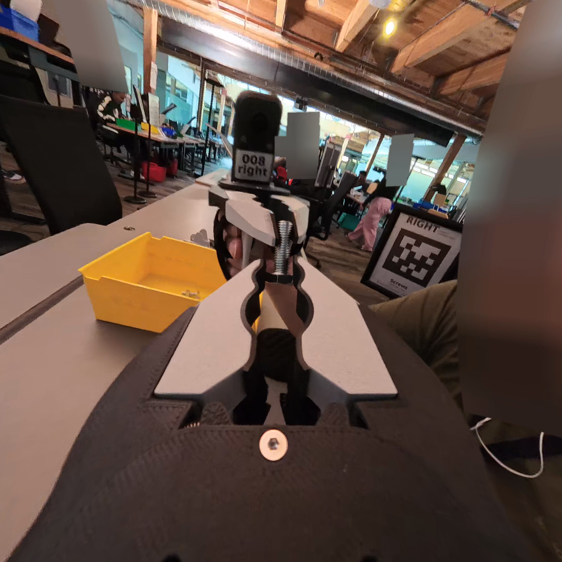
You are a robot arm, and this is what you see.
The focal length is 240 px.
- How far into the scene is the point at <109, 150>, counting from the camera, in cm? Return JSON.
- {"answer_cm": 437.2}
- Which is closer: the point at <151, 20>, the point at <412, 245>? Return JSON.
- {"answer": "point at <412, 245>"}
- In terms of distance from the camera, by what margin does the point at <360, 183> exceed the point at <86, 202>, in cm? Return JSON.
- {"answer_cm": 382.2}
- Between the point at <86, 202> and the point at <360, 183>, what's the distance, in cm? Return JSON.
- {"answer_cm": 477.0}
